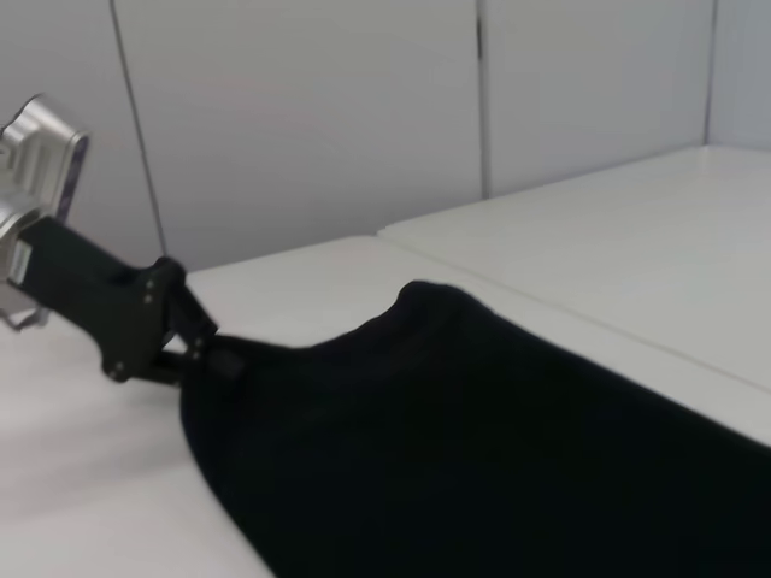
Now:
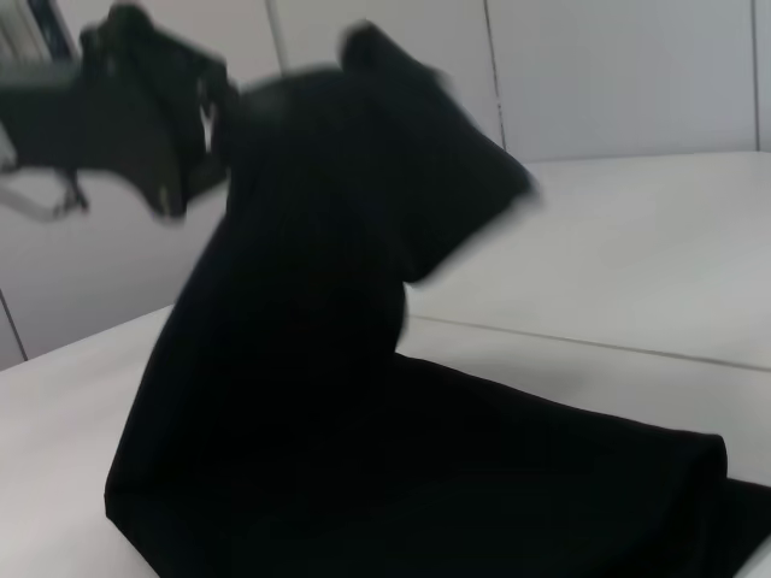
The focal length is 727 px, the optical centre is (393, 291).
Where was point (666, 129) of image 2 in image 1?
out of view
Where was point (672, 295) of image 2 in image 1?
out of view
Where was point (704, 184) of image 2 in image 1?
out of view
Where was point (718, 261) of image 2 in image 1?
out of view
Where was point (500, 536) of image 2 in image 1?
out of view
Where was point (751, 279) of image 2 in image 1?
out of view
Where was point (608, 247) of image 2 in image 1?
out of view
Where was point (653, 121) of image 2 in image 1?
out of view
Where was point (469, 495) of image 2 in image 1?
out of view
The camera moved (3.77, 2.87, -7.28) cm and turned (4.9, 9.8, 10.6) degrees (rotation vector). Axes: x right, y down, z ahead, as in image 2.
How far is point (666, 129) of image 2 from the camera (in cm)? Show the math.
In image 1: out of view, so can't triangulate
Depth ≈ 103.8 cm
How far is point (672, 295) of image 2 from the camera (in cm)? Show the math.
In image 1: out of view, so can't triangulate
Depth ≈ 56.9 cm
